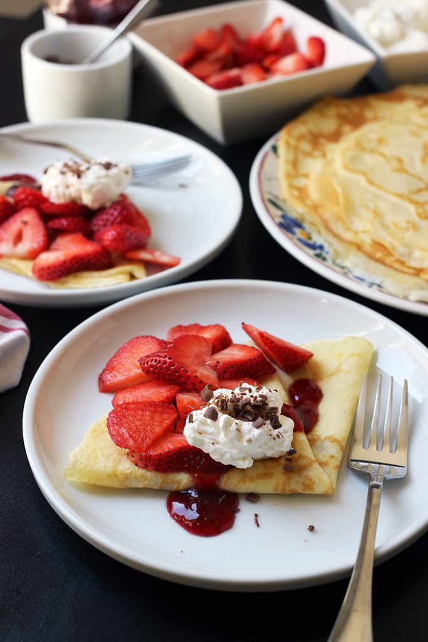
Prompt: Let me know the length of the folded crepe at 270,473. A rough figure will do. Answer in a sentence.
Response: Measured end to end, the folded crepe at 270,473 is approximately 5 inches.

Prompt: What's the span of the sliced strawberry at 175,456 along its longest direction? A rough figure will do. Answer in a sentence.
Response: The real-world length of the sliced strawberry at 175,456 comes to approximately 2 inches.

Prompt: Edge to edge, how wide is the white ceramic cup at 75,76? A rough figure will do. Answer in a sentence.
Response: For the white ceramic cup at 75,76, the width is 3 inches.

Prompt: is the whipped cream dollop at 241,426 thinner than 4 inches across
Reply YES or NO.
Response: YES

